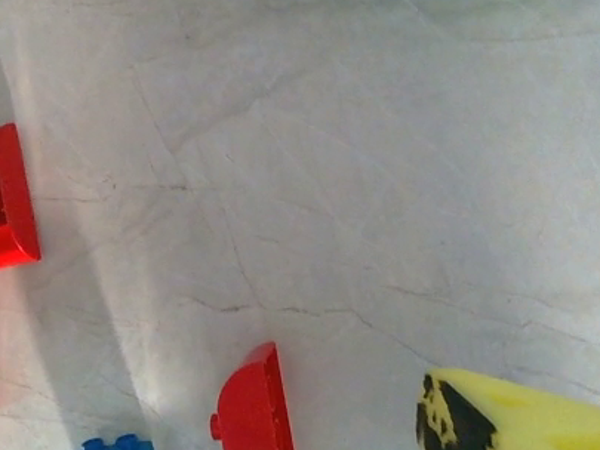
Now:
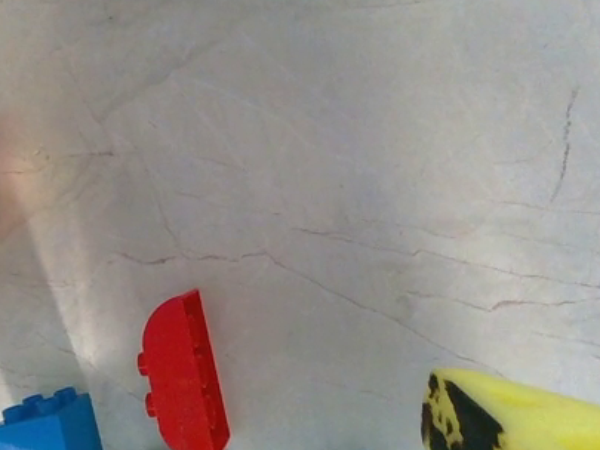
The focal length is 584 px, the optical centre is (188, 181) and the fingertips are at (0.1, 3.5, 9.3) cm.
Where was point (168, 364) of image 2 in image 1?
[244, 428]
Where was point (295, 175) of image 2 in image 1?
[390, 227]
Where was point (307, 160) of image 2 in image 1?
[405, 211]
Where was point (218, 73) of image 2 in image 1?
[308, 106]
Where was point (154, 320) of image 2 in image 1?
[231, 379]
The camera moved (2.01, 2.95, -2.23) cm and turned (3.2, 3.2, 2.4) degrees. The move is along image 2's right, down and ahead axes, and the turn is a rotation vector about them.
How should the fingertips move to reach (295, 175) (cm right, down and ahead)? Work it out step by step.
In image 1: (390, 227)
Lens distortion: small
Without the rotation = (390, 227) rotated by (-3.2, -3.2, -2.4) degrees = (358, 251)
Parallax in y = 251 - 175 = 76 px
Pixels from centre = 251 - 181 = 70 px
Depth = (focal length × move down - pixels from centre × move ahead) / parallax = (584 × 2.95 - 70 × (-2.23)) / 76 = (1722.8 - (-156.1)) / 76 = 1878.9 / 76 = 24.7 cm
Right of the camera = (x - centre x) × depth / focal length = (295 - 188) × 24.7 / 584 = 4.5 cm
Down from the camera = (y - centre y) × depth / focal length = (175 - 181) × 24.7 / 584 = -0.3 cm
From the fingertips = (right, down, depth) - fingertips = (4.5, -0.3, 24.7) - (0.1, 3.5, 9.3) = (4.4, -3.8, 15.4) cm
Between the fingers? no
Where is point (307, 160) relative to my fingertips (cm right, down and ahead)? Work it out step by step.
In image 1: (405, 211)
Lens distortion: small
Without the rotation = (405, 211) rotated by (-3.2, -3.2, -2.4) degrees = (371, 235)
Parallax in y = 235 - 160 = 75 px
Pixels from centre = 235 - 181 = 54 px
Depth = (focal length × move down - pixels from centre × move ahead) / parallax = (584 × 2.95 - 54 × (-2.23)) / 75 = (1722.8 - (-120.42)) / 75 = 1843.22 / 75 = 24.6 cm
Right of the camera = (x - centre x) × depth / focal length = (307 - 188) × 24.6 / 584 = 5.0 cm
Down from the camera = (y - centre y) × depth / focal length = (160 - 181) × 24.6 / 584 = -0.9 cm
From the fingertips = (right, down, depth) - fingertips = (5.0, -0.9, 24.6) - (0.1, 3.5, 9.3) = (4.9, -4.4, 15.3) cm
Between the fingers? no
